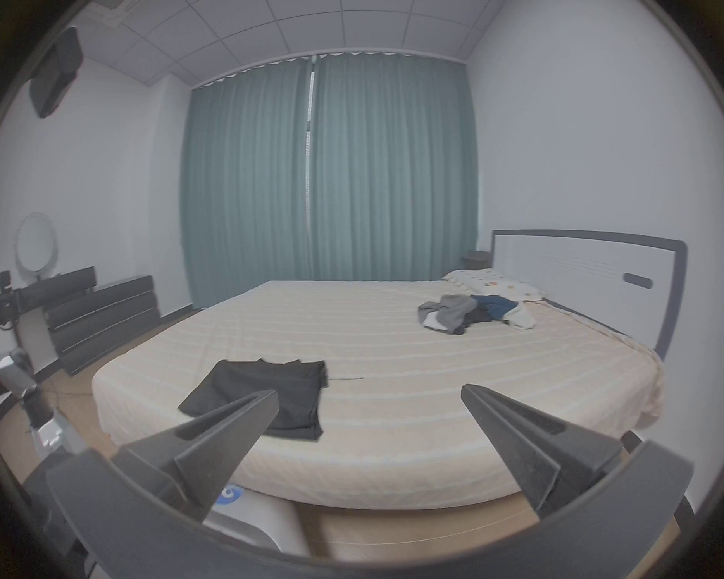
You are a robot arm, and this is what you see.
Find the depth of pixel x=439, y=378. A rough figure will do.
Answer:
Approximately 0.46 metres.
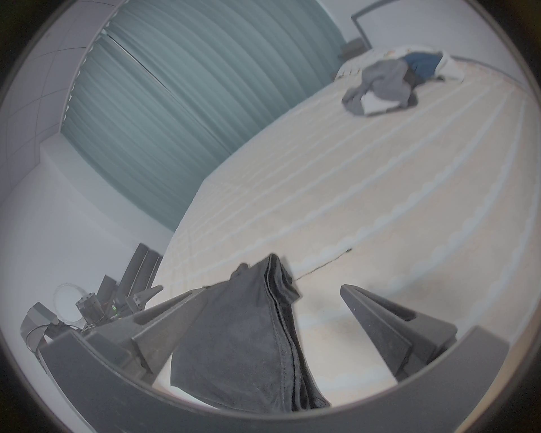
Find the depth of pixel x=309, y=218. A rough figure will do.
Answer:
Approximately 0.25 metres.
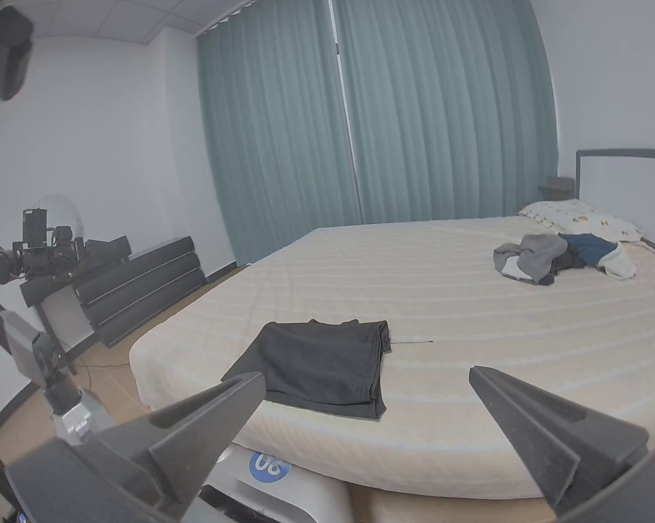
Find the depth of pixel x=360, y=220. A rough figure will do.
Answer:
Approximately 1.93 metres.
